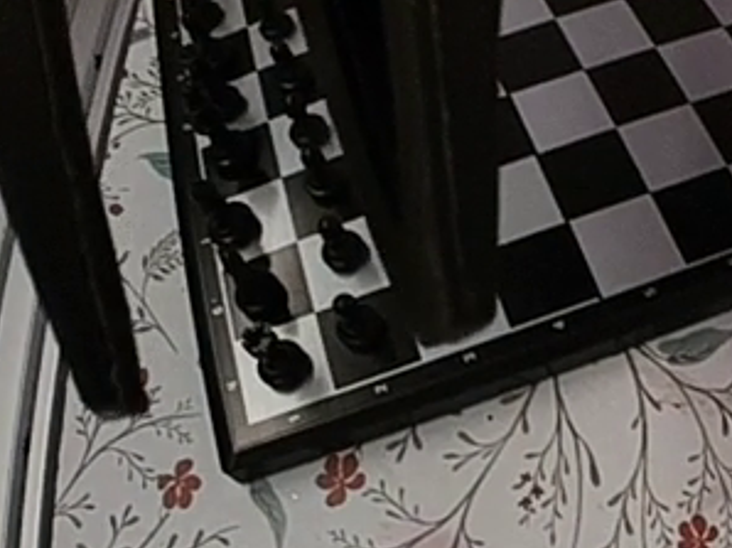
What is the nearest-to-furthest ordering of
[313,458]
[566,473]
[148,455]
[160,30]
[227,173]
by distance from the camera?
[566,473]
[313,458]
[148,455]
[227,173]
[160,30]

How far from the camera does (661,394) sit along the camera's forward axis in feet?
0.880

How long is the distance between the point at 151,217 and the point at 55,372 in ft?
0.260

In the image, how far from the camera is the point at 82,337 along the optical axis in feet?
0.252

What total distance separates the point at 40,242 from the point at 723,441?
0.241m

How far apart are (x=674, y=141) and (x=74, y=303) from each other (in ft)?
0.867

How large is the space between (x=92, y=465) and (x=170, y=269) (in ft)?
0.287

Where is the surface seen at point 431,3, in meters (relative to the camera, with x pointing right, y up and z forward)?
(0.006, 0.027, 0.082)

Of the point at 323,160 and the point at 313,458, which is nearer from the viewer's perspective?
the point at 313,458

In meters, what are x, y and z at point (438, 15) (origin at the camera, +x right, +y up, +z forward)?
(0.007, 0.026, 0.082)

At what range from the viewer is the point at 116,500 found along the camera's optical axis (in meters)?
0.304

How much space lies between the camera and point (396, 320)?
289 mm

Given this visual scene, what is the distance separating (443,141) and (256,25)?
31.6 cm

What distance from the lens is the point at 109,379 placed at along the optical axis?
7.8cm

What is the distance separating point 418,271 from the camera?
95 millimetres

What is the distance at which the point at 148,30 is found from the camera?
42.5cm

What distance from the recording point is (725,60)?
0.304 meters

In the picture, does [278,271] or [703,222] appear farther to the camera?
[278,271]

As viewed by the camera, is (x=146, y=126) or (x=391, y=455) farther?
(x=146, y=126)

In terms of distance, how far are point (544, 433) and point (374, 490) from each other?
0.200ft

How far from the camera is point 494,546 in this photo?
0.852 feet

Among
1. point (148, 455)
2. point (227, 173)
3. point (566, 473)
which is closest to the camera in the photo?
point (566, 473)

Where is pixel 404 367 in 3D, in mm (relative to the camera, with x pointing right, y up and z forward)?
(13, -31, 280)
